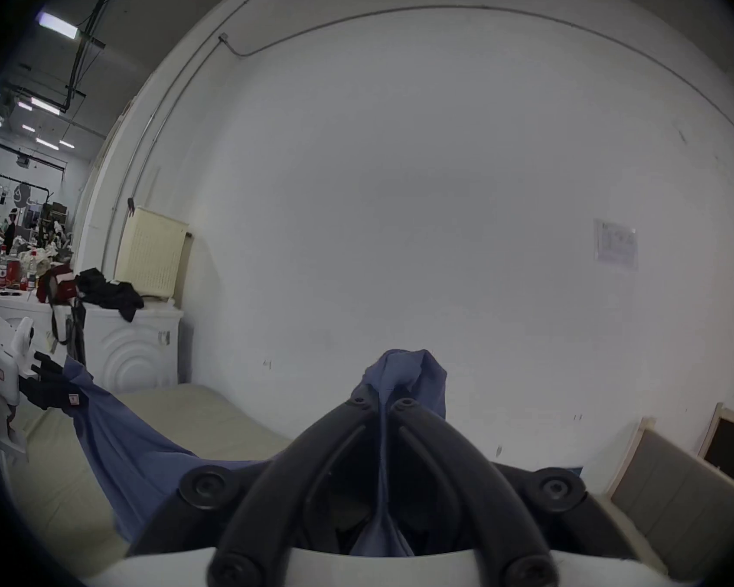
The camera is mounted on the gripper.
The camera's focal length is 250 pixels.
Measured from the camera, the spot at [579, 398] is 59.1 cm away.
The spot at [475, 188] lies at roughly 77.4 cm from the camera.
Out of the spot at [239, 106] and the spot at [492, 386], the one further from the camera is the spot at [239, 106].
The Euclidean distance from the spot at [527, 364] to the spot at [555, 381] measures 13.0 cm.
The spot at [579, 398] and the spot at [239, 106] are 251.2 cm apart.
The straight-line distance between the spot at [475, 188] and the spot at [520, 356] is 60.8 cm.
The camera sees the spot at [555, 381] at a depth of 63.2 cm.
